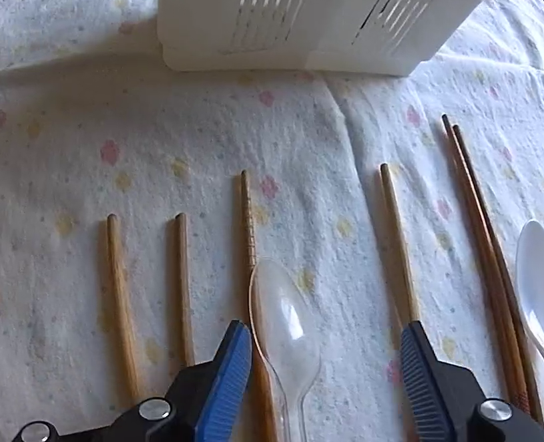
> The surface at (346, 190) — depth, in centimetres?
17.2cm
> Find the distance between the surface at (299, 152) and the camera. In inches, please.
6.8in
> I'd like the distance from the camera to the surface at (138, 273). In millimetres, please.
144mm
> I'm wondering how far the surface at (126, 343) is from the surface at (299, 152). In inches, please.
4.1in
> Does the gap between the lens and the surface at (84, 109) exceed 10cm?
Yes
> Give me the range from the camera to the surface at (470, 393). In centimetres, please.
7.7cm
